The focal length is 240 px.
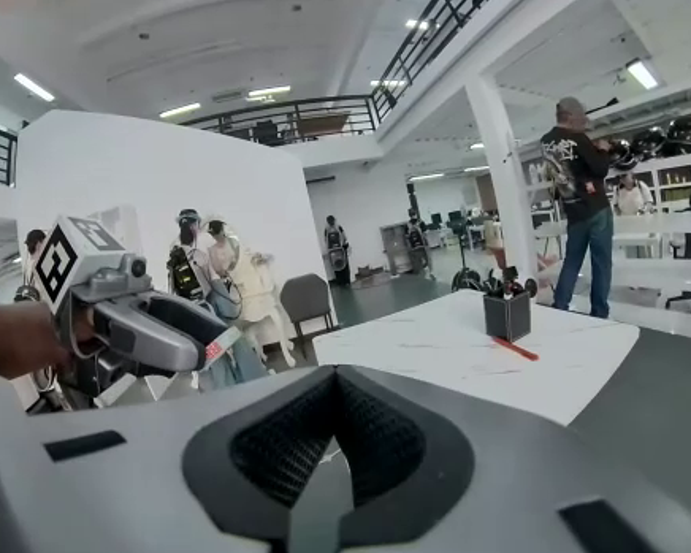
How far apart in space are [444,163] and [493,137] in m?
3.013

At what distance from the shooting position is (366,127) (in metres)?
4.354

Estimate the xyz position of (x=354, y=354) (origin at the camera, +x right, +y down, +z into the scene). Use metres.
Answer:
(0.027, 0.236, 0.715)

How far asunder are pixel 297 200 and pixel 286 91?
5837mm

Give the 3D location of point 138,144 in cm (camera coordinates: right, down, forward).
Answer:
(-223.6, -136.9, 184.4)

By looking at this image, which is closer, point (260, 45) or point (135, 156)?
point (135, 156)

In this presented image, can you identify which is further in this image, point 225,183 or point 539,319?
point 225,183

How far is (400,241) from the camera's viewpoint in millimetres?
4852

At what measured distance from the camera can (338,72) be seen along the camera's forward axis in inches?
191.68

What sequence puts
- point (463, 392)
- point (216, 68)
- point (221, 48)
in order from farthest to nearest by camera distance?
point (216, 68), point (221, 48), point (463, 392)

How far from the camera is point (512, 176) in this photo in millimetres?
1882

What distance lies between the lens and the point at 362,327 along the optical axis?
902 millimetres

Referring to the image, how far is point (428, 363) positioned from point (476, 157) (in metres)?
5.516

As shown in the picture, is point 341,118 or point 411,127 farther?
point 341,118

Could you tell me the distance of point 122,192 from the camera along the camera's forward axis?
184.6 cm

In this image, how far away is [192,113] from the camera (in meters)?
5.291

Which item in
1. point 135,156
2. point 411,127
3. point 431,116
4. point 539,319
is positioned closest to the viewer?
point 539,319

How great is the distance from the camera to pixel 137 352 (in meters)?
0.143

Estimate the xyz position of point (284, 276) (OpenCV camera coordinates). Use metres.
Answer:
(-0.632, 0.004, 2.434)

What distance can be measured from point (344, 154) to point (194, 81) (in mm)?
5073

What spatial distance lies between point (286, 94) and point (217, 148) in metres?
5.523

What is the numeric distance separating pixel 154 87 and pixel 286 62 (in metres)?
3.649

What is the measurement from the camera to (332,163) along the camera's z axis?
390.8 cm
